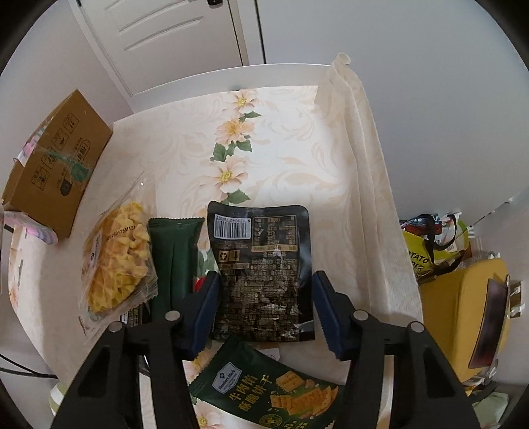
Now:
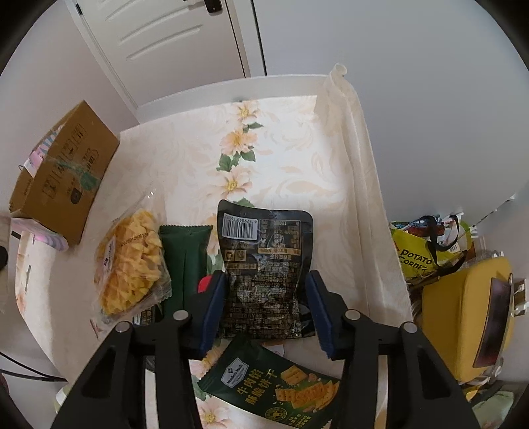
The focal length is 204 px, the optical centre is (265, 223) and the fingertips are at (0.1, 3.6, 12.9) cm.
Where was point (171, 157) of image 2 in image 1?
[164, 146]
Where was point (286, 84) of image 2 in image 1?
[286, 73]
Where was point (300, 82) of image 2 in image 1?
[300, 71]
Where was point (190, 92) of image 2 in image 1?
[186, 80]
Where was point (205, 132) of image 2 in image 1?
[200, 120]
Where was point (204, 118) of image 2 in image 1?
[199, 106]
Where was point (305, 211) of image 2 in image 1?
[302, 206]
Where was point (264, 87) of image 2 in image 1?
[263, 76]
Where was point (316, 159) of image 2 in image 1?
[316, 150]
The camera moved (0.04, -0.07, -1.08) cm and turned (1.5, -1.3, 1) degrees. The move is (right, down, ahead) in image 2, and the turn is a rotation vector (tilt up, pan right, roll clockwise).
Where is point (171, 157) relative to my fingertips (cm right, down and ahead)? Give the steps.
Same point in image 1: (164, 146)
Lens distortion: too large to triangulate
Estimated depth ≈ 18.8 cm
Right of the camera ≈ -9.8 cm
Down from the camera ≈ -6.9 cm
Offset = (right, down, depth) - fingertips = (-9.8, -6.9, 18.8) - (0.1, 3.6, 12.9) = (-9.9, -10.5, 5.9) cm
Between the fingers? no
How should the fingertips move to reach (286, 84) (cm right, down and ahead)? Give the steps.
Same point in image 1: (286, 73)
Lens distortion: too large to triangulate
Estimated depth ≈ 18.0 cm
Right of the camera ≈ 2.2 cm
Down from the camera ≈ -14.9 cm
Offset = (right, down, depth) - fingertips = (2.2, -14.9, 18.0) - (0.1, 3.6, 12.9) = (2.1, -18.5, 5.1) cm
Between the fingers? no
